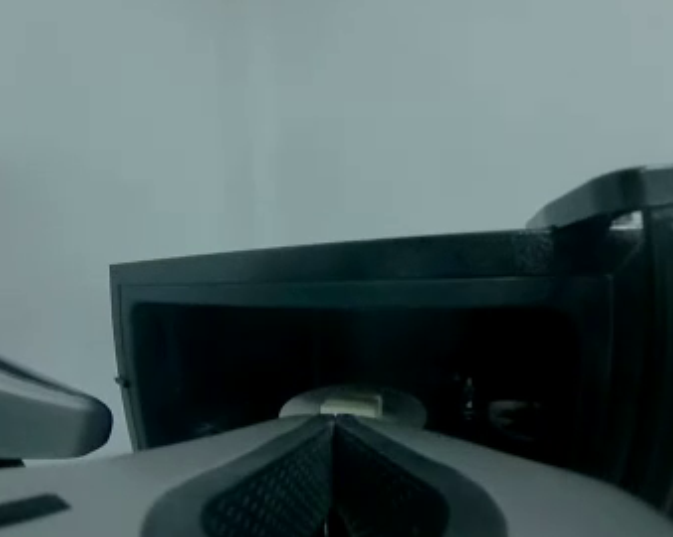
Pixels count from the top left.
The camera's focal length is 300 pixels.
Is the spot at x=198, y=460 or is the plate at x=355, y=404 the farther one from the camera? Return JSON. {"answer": "plate at x=355, y=404"}
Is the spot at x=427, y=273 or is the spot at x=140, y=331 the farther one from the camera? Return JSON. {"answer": "spot at x=140, y=331"}
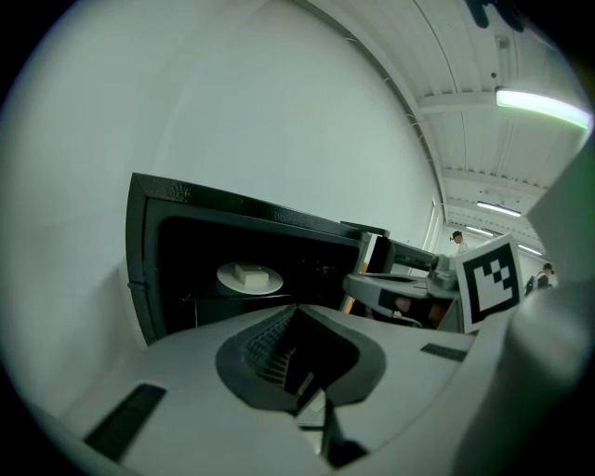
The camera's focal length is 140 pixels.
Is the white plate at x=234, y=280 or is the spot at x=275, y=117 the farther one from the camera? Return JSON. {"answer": "spot at x=275, y=117"}
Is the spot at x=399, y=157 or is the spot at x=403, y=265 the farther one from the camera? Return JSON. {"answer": "spot at x=399, y=157"}
